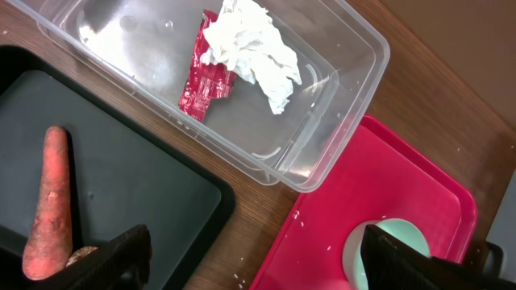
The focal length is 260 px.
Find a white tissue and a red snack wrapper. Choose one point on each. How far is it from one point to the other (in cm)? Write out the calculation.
White tissue: at (243, 36), depth ≈ 28.7 cm
Red snack wrapper: at (210, 80), depth ≈ 29.8 cm
Difference across the image ≈ 5.9 cm
Depth difference = 29.8 - 28.7 = 1.1 cm
Total distance = √(difference across the image² + depth difference²) = √(5.9² + 1.1²) = 6.0 cm
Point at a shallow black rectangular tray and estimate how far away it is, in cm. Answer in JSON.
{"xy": [140, 184], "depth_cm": 29.4}
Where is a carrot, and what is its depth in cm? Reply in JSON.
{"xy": [47, 252], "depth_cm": 23.8}
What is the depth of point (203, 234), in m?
0.312
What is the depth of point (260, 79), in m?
0.309
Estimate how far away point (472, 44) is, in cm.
45.6
